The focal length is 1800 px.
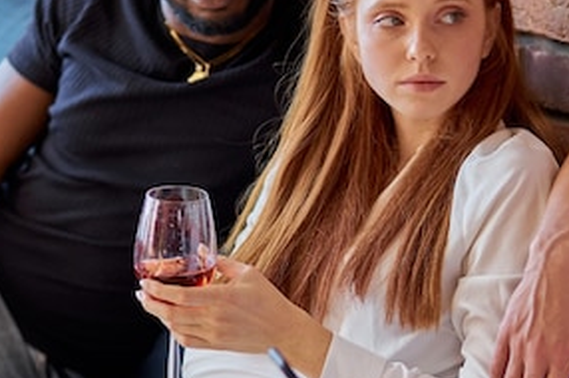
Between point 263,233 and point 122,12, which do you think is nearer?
point 263,233

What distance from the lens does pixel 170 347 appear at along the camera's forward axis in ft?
7.82

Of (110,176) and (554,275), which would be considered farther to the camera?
(110,176)

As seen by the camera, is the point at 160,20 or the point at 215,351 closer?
the point at 215,351

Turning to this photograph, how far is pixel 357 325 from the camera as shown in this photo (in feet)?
6.78

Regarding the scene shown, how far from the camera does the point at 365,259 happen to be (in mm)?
2064

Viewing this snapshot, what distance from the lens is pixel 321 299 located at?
210 centimetres

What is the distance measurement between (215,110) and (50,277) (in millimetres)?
362

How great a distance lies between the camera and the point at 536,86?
7.97ft

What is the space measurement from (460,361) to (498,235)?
16 centimetres

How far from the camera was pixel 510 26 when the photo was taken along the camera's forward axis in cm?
214

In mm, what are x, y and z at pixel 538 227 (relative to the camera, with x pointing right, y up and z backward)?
(279, -43, -1990)

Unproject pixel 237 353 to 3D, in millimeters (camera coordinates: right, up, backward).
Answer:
(-56, -198, -2164)

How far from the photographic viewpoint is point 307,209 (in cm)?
217

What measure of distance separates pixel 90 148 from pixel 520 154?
78 centimetres

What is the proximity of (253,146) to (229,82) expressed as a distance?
98mm

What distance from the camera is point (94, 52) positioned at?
2.62 m

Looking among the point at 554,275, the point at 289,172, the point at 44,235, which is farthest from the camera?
the point at 44,235

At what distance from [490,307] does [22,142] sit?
993 mm

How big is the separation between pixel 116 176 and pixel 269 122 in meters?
0.26

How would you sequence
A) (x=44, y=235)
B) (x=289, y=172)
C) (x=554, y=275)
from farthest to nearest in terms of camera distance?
(x=44, y=235)
(x=289, y=172)
(x=554, y=275)

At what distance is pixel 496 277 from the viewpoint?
1.97 meters

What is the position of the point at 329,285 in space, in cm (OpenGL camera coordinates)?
(5, -11, -210)
